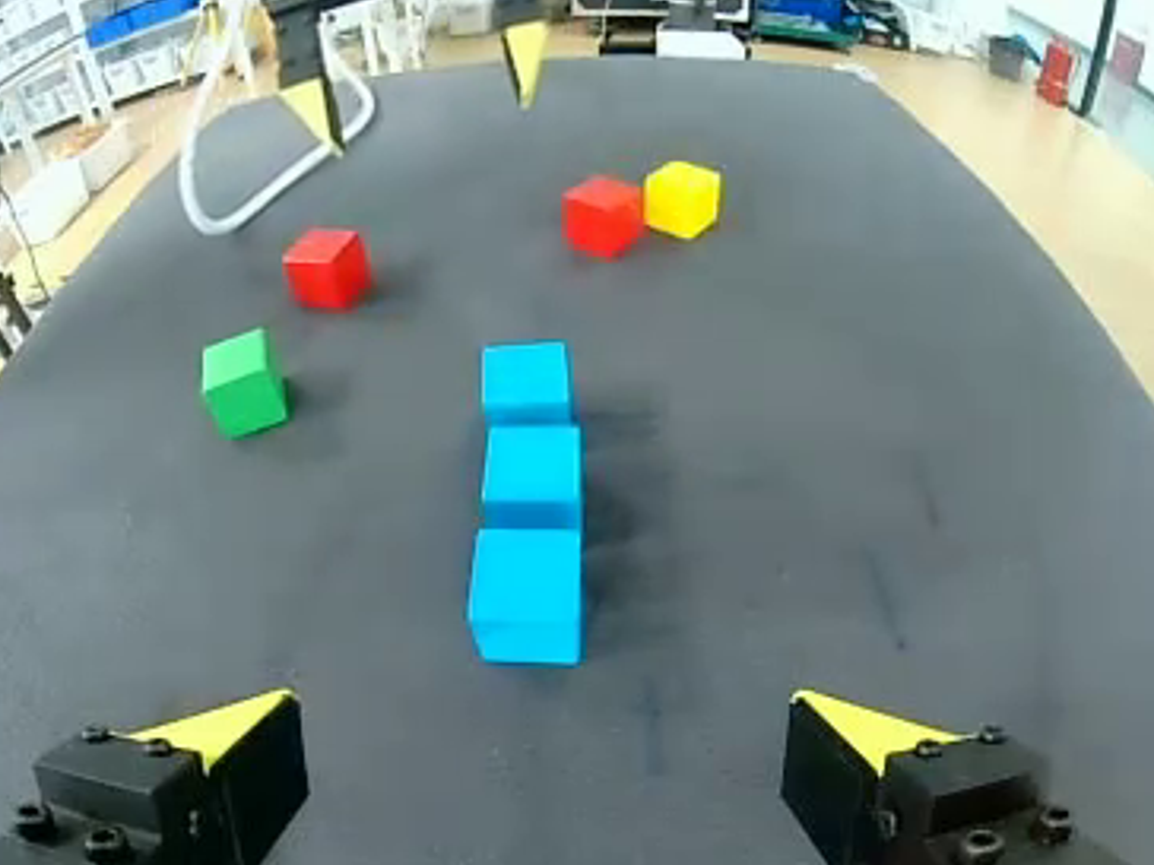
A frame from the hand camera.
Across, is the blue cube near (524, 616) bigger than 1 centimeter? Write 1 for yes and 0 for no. 1
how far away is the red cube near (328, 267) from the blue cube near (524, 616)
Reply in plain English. Estimated: 21.0 centimeters.
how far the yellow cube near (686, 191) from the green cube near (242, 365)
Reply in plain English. 23.3 centimeters
